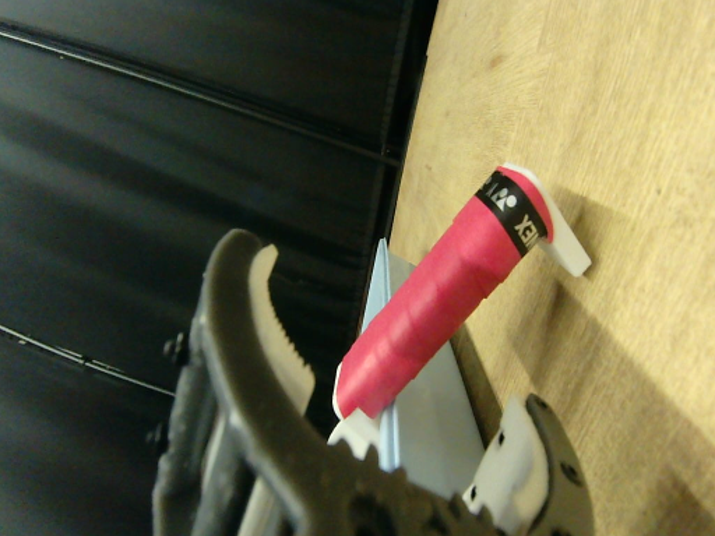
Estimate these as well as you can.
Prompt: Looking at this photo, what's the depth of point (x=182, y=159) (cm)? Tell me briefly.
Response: 66.0 cm from the camera.

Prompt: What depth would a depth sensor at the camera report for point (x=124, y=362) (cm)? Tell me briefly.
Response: Close to 68.6 cm.

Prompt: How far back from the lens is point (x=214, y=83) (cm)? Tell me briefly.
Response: I'd estimate 65.0 cm.

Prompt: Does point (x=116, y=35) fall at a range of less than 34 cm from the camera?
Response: No.

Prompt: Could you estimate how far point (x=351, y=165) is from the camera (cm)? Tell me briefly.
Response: About 67.1 cm from the camera.

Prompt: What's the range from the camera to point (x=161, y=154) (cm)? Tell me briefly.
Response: I'd estimate 65.8 cm.

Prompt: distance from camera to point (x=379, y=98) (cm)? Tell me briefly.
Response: Roughly 66.6 cm.

